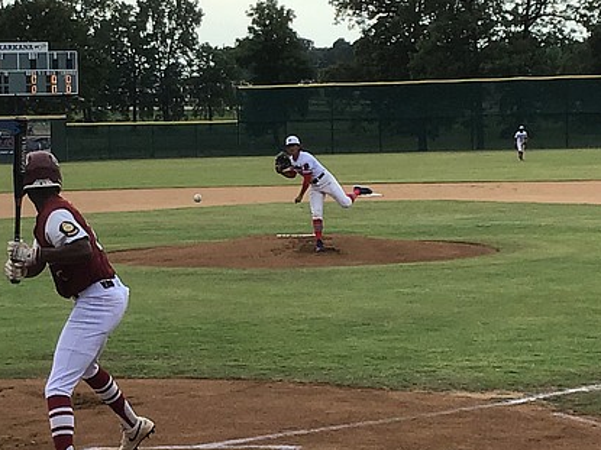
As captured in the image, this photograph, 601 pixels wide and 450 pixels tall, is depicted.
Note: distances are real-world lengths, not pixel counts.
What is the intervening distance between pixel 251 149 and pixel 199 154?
3002 mm

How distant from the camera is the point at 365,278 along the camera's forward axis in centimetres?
1749

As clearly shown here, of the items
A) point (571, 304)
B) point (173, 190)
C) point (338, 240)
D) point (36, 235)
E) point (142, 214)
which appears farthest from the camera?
point (173, 190)

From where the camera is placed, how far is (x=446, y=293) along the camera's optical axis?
52.2ft

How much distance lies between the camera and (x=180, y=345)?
495 inches

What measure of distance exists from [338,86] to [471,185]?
27.6m

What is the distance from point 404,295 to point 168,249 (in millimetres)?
6973

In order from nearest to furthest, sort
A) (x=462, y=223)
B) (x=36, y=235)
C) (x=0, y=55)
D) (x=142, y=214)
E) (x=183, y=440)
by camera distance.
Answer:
(x=36, y=235)
(x=183, y=440)
(x=462, y=223)
(x=142, y=214)
(x=0, y=55)

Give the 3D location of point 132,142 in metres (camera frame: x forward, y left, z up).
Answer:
(68.88, 9.30, 4.58)

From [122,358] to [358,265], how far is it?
755 cm

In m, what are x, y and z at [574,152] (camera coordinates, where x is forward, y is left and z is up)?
(64.21, -13.80, 3.64)

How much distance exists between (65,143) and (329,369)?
191 ft

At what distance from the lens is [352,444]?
8.46m

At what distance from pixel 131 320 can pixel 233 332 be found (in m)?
1.48

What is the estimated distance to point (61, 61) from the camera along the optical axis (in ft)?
207

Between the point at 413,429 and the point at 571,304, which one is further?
the point at 571,304

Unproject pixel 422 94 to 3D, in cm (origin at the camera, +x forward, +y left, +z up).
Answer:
(6640, -637, 684)

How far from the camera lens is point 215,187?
143 ft

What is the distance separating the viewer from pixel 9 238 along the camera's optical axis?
81.9ft

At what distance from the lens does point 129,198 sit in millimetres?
38578

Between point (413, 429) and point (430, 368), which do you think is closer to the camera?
point (413, 429)

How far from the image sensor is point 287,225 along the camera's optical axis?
27.1 metres

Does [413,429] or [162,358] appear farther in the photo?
[162,358]
